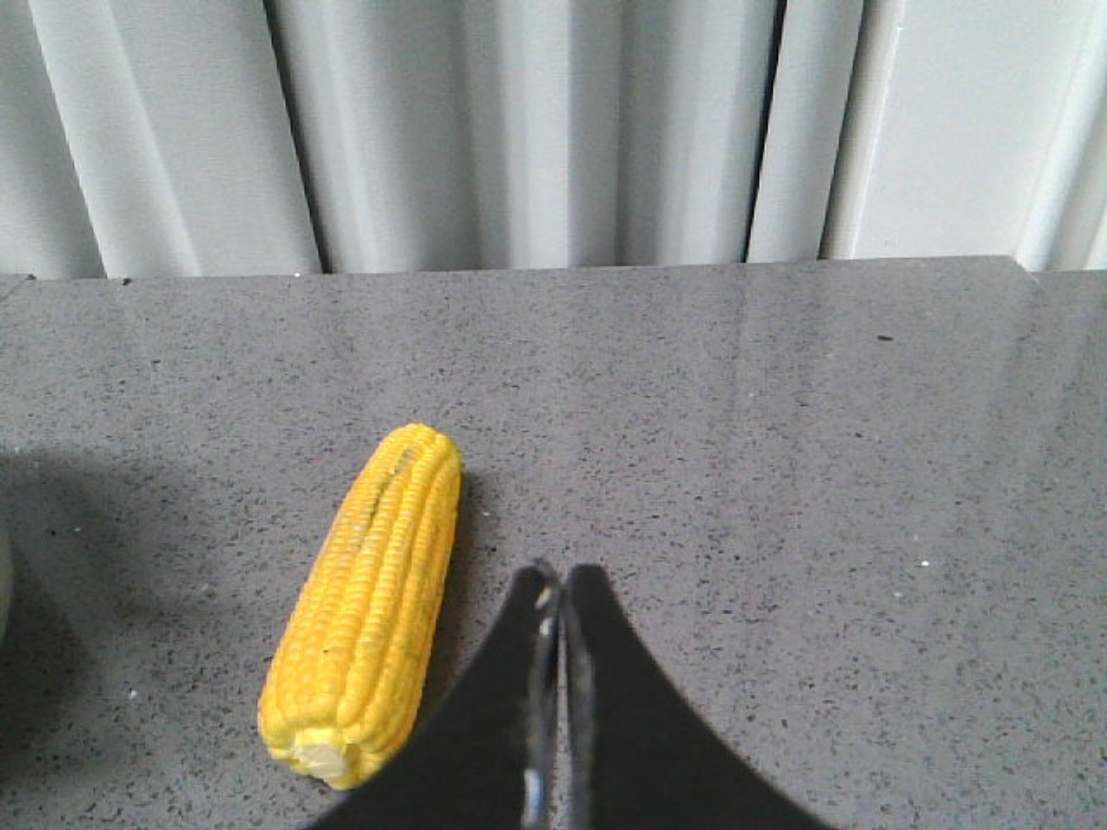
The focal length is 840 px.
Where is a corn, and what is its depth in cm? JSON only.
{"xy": [348, 673], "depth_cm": 26.3}
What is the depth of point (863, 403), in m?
0.46
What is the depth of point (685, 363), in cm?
49.4
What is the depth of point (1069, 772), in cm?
28.3
